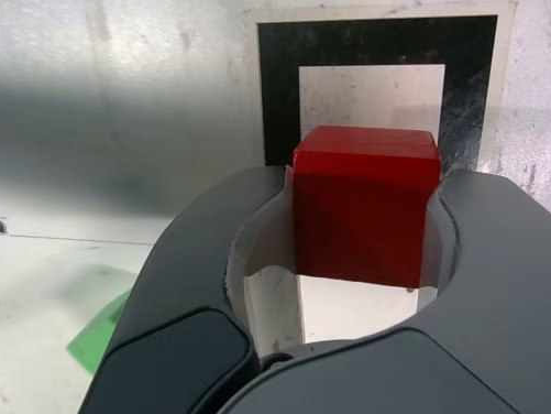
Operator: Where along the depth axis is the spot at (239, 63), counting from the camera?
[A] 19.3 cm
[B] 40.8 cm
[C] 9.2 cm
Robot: A
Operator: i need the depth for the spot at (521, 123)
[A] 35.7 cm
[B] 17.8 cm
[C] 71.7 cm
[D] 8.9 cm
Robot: B
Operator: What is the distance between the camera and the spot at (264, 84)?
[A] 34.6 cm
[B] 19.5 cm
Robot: B
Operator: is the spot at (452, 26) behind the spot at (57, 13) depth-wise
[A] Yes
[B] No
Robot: B
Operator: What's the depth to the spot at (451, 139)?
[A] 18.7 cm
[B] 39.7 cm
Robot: A
